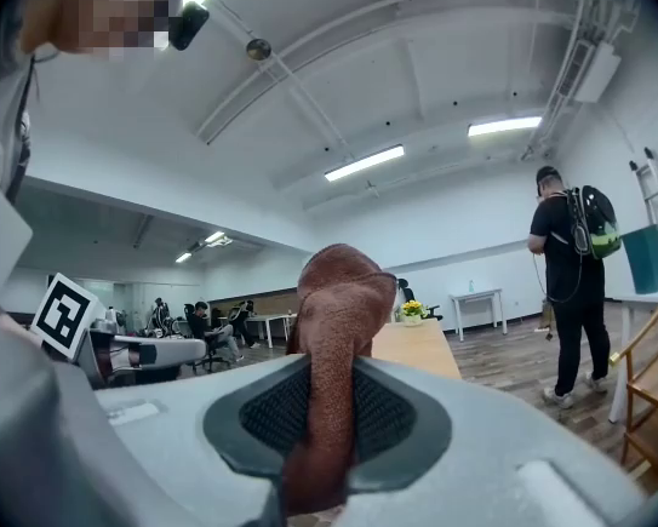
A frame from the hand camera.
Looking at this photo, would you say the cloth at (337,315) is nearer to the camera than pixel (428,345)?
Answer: yep
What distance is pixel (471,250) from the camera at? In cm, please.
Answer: Depth: 276.5 centimetres.
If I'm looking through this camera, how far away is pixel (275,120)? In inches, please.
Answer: The depth is 82.7 inches.
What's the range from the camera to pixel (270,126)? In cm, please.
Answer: Estimated at 217.4 centimetres.
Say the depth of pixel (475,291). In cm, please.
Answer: It's 271.8 centimetres away.
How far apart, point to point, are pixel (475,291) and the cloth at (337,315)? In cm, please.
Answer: Straight line: 371.6 centimetres.
